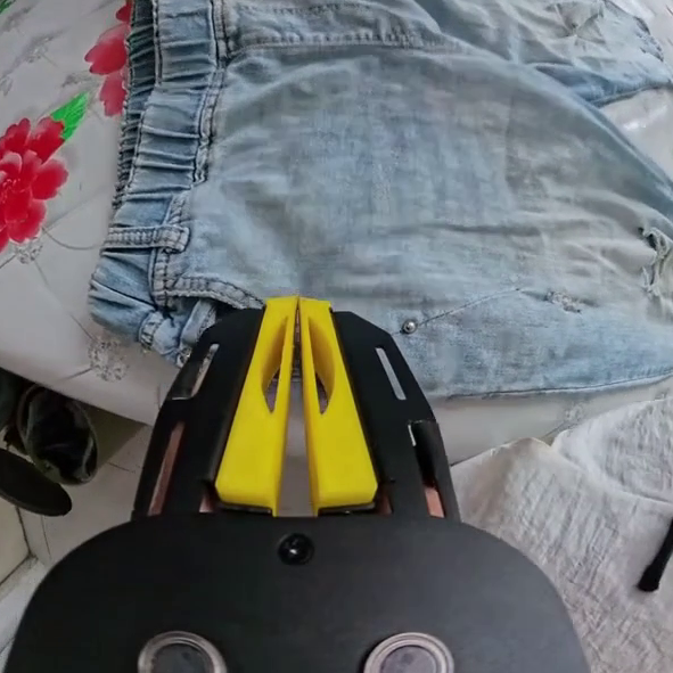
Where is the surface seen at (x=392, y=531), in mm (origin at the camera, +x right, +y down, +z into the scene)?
(11, 36, 54)

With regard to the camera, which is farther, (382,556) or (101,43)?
(101,43)

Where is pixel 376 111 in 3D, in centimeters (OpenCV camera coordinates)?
(2.9, -14.1, 17.3)

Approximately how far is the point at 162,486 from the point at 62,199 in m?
0.216

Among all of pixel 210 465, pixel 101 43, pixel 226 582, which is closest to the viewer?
pixel 226 582

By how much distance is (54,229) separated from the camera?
0.510 ft

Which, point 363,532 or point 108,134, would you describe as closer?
point 363,532

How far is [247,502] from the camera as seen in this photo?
63 millimetres

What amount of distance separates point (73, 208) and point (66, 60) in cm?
15.3

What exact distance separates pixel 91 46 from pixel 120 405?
0.958ft

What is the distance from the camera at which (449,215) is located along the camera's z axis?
18.1 cm

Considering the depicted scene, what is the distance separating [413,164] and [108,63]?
247 mm

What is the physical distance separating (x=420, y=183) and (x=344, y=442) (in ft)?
0.535

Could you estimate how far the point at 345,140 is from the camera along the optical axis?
6.72 inches

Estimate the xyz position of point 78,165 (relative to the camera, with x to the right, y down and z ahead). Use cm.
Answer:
(-17.8, -11.5, 15.5)

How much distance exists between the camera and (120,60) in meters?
0.149

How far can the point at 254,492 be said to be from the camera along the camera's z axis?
6.3 cm

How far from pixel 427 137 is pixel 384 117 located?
3.1cm

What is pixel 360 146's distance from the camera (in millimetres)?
172

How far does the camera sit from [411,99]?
0.175 meters

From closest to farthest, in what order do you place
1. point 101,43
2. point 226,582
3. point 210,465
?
point 226,582 → point 210,465 → point 101,43

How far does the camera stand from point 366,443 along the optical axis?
76 millimetres
